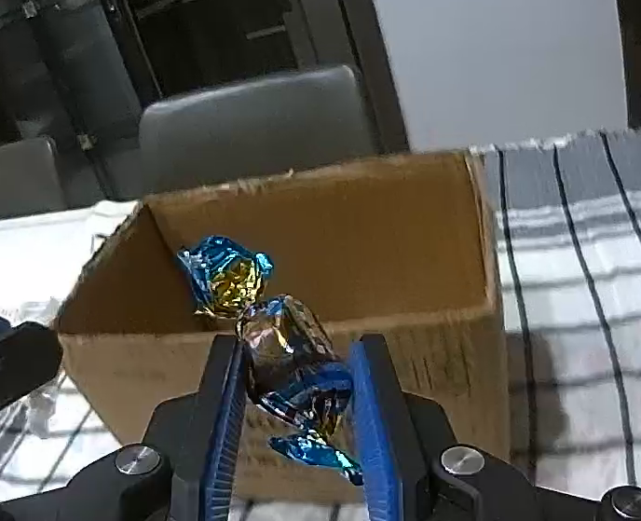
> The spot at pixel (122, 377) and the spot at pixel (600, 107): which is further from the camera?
The spot at pixel (600, 107) is farther.
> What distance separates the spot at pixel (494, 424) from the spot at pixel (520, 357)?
It's about 14.2cm.
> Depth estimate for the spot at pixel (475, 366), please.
22.9cm from the camera.
